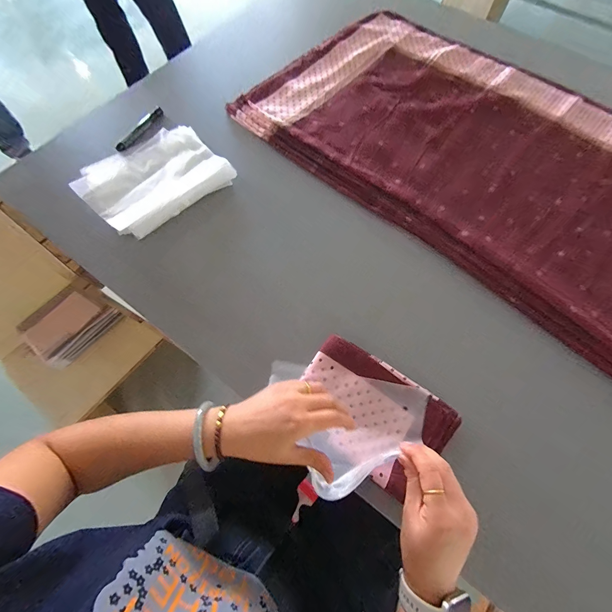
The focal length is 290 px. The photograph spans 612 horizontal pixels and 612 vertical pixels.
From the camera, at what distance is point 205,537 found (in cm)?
37.0

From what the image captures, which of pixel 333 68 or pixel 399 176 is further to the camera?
pixel 333 68

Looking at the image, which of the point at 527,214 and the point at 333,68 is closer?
the point at 527,214

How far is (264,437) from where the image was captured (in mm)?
312

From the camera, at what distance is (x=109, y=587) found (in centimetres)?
21.0

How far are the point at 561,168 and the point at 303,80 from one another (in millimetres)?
616

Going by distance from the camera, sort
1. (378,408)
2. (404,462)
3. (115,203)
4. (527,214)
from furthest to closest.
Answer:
(115,203) > (527,214) > (378,408) > (404,462)

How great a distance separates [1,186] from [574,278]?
4.131ft

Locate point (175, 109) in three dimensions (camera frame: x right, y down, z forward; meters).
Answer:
(-0.435, -0.656, 0.973)

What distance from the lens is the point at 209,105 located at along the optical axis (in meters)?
1.118

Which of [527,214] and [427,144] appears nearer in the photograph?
[527,214]

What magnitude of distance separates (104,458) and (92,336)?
75.2 centimetres

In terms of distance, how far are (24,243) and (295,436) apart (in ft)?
3.094

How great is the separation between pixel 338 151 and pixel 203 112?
30.42 inches

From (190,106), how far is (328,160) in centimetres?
73.1

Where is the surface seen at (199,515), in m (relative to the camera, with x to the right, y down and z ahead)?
(-0.148, 0.290, 0.405)

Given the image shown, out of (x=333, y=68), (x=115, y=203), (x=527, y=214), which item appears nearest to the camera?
(x=527, y=214)

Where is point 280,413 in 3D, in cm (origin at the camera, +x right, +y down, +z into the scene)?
(-2.8, 11.6, 31.6)

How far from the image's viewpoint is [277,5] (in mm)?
1079

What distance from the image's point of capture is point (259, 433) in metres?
0.312

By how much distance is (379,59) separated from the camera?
752 millimetres

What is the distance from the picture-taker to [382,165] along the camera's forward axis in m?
0.622

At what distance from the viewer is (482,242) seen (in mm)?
535
